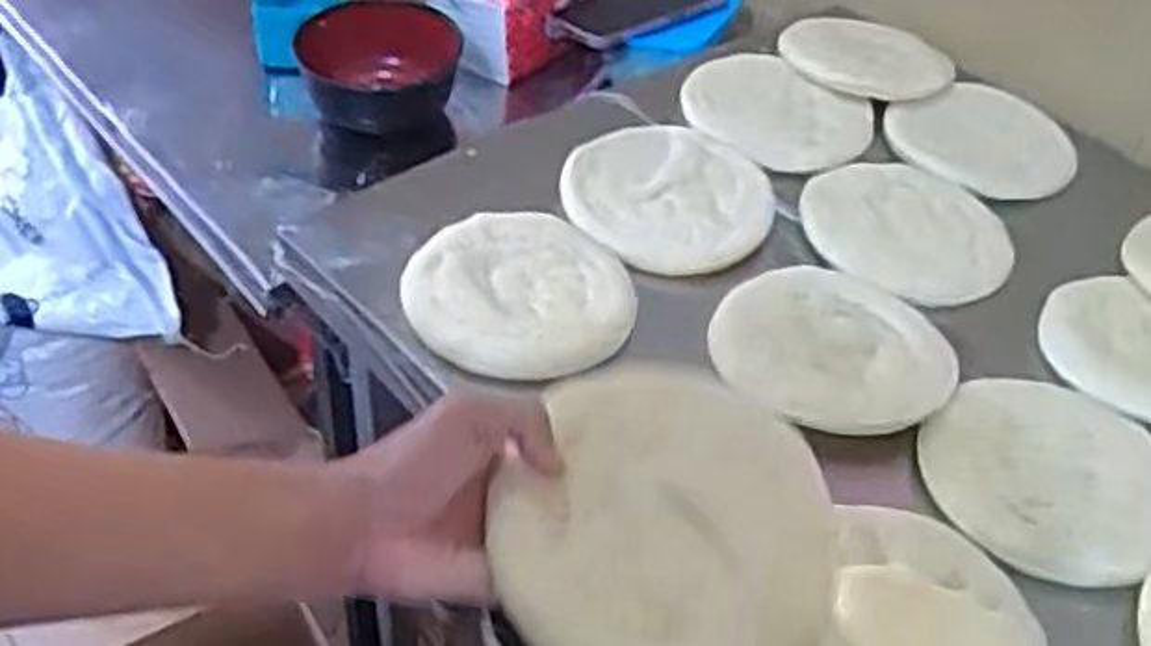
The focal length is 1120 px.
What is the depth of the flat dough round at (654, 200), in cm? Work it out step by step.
Opposite edges: (560, 200), (775, 200)
Actual size ~ 15.4 cm
Size in the image = 775 - 560 = 215 px
Distance from the camera = focal length * actual size / size in the image = 1120 * 15.4 / 215 = 80.2 cm
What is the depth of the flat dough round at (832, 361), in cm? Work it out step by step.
Opposite edges: (726, 294), (940, 408)
Actual size ~ 15.2 cm
Size in the image = sqrt((940 - 726)**2 + (408 - 294)**2) = 242 px
Distance from the camera = focal length * actual size / size in the image = 1120 * 15.2 / 242 = 70.3 cm
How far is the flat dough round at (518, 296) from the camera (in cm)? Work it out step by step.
Opposite edges: (398, 295), (636, 295)
Actual size ~ 15.3 cm
Size in the image = 636 - 398 = 238 px
Distance from the camera = focal length * actual size / size in the image = 1120 * 15.3 / 238 = 72.0 cm
